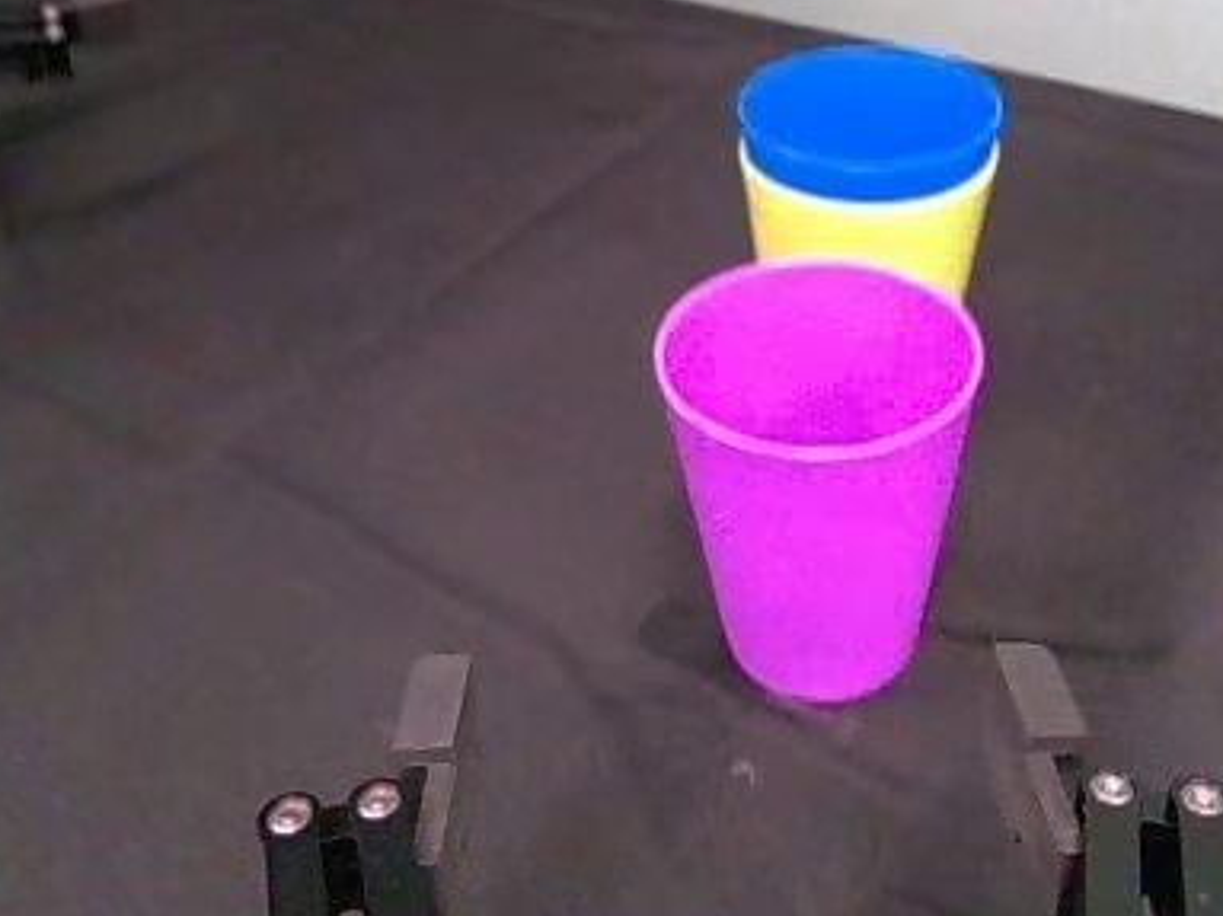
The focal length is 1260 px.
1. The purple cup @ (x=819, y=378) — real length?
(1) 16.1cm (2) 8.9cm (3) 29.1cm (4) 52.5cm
(2) 8.9cm
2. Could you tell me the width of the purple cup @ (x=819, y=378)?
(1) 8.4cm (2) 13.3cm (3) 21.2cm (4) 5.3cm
(4) 5.3cm
